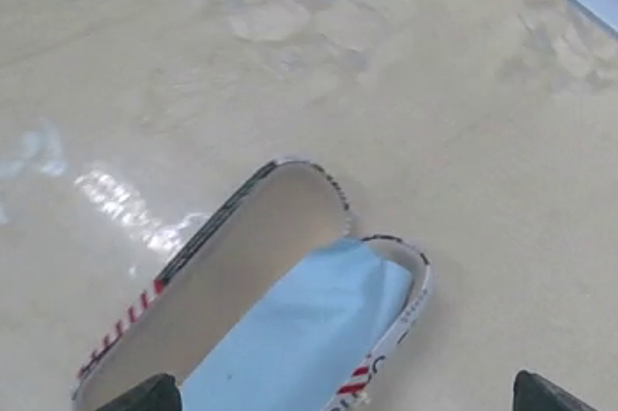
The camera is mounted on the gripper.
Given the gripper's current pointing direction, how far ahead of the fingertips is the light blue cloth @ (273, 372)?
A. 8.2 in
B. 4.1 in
B
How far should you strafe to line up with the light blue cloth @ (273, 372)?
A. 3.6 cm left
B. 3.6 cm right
A
